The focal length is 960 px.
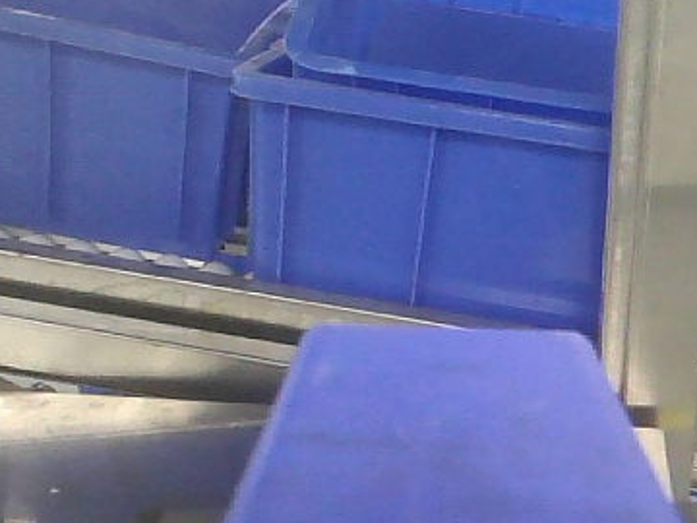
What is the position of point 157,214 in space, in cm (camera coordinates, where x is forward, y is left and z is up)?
(75.8, 14.4, 3.6)

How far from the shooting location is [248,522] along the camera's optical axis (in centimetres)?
8.1

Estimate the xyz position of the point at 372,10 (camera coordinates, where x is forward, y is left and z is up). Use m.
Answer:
(0.846, -0.022, 0.216)

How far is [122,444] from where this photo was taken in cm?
60.1

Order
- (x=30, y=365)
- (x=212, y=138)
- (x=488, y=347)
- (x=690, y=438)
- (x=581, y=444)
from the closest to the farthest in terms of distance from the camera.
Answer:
(x=581, y=444) → (x=488, y=347) → (x=690, y=438) → (x=30, y=365) → (x=212, y=138)

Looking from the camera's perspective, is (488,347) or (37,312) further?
(37,312)

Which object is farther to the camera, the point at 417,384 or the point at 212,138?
the point at 212,138

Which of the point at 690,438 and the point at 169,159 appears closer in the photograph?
the point at 690,438

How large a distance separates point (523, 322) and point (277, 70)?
0.792ft

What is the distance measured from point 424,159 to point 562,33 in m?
0.298

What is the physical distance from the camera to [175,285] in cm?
68.5

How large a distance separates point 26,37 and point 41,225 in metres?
0.139

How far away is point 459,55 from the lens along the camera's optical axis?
0.866 meters

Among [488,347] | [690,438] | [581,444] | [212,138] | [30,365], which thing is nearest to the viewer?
[581,444]

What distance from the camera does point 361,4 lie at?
0.803 meters

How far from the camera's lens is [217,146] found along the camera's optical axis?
73.5 centimetres

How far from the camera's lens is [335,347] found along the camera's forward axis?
0.379ft

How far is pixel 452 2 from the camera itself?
0.896m

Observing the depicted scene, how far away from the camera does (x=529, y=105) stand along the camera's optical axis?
616 mm

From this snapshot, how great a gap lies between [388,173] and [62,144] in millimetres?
253

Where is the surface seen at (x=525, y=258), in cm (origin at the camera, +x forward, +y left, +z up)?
(65.6, -12.2, 0.2)

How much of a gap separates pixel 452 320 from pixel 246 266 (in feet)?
0.532

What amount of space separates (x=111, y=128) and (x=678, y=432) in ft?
1.497
